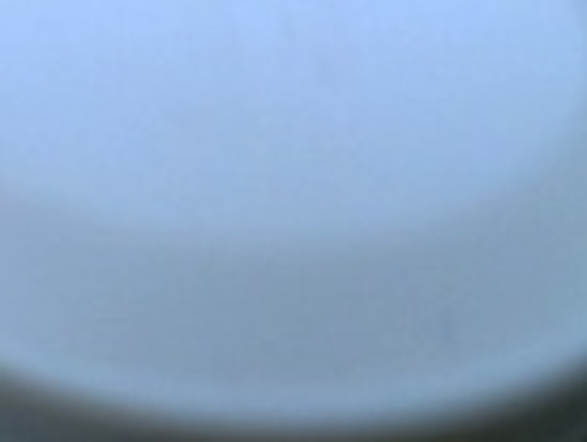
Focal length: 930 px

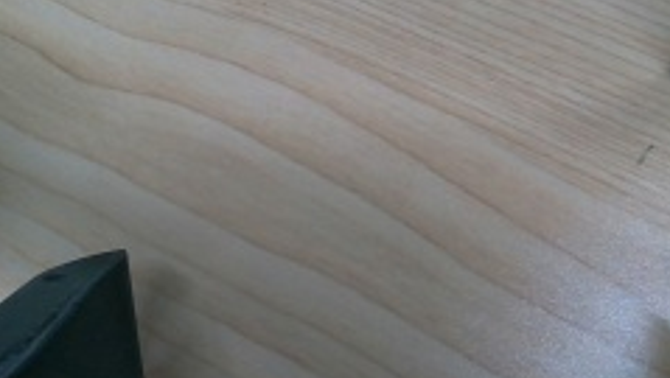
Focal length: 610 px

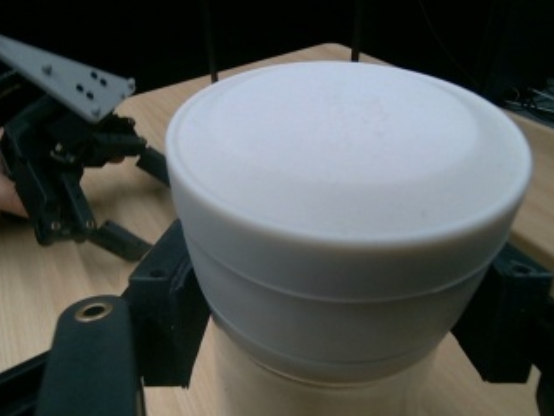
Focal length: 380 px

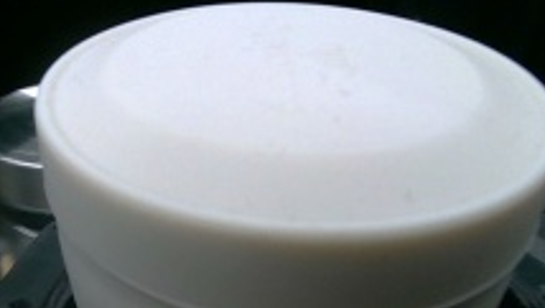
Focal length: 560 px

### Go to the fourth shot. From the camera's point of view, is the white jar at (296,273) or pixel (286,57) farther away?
pixel (286,57)

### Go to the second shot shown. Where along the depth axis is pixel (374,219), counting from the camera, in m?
0.098

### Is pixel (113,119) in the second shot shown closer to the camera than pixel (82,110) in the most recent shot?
No.

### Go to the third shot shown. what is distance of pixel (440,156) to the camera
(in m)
0.060

